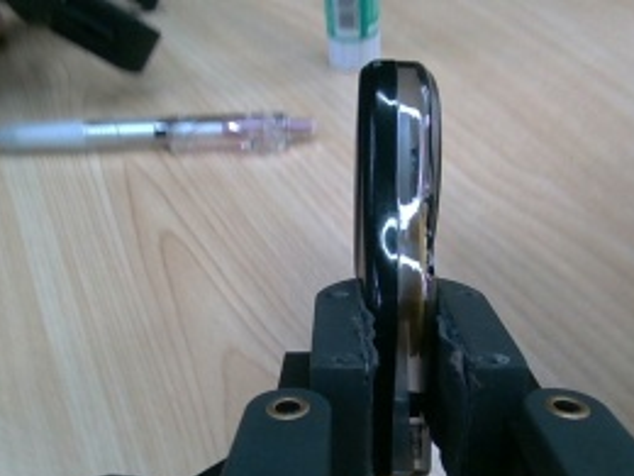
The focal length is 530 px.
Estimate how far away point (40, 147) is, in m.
0.224
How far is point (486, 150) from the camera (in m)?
0.210
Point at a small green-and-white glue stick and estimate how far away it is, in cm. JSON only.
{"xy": [352, 30], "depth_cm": 23.6}
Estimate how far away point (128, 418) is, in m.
0.146
